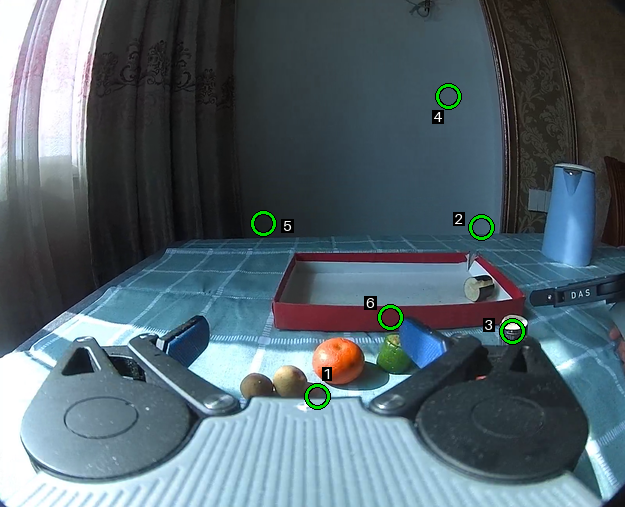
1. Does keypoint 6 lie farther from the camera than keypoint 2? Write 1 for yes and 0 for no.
0
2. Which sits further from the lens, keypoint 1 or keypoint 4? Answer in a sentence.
Keypoint 4 lies farther out.
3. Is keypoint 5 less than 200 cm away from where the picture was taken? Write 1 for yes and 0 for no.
1
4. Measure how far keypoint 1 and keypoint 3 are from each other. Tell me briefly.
Estimated: 20.3 cm.
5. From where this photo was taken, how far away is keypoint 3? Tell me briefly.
Close to 23.1 cm.
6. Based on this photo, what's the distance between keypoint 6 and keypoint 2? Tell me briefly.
Around 107.7 cm, point to point.
